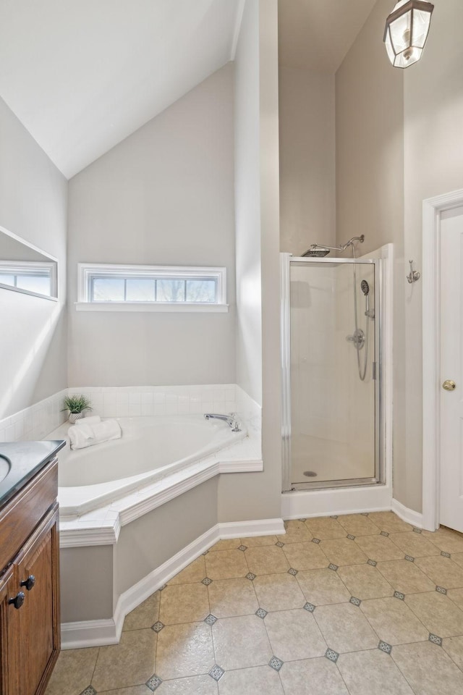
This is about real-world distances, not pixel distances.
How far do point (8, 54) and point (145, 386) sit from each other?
227 cm

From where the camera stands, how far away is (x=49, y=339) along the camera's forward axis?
260 cm

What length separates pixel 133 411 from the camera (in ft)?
10.0

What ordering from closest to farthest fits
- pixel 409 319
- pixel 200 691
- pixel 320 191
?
pixel 200 691, pixel 409 319, pixel 320 191

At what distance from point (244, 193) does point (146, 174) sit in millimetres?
979

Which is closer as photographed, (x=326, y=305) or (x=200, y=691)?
(x=200, y=691)

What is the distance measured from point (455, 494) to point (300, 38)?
150 inches

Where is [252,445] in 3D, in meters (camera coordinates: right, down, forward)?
(0.14, 0.67, 2.38)

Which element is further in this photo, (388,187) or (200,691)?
(388,187)

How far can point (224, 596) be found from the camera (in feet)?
5.56

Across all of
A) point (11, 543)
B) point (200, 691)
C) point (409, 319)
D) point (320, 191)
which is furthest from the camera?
point (320, 191)

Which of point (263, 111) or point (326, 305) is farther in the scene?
point (326, 305)

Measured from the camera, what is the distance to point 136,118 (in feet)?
9.36

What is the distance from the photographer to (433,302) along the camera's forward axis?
2.19 m

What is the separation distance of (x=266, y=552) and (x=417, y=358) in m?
1.55

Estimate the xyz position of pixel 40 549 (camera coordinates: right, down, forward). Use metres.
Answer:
(-0.59, 0.62, 1.06)

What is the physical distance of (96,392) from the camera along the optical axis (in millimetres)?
3023

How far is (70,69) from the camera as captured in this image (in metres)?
1.92

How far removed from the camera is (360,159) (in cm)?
291

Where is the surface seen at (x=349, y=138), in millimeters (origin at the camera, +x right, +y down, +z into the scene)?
(1063, -1888, 3135)

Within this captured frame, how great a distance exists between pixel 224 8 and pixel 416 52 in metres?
1.92

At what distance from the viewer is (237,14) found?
2.68 m

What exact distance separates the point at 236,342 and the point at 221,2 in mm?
2509
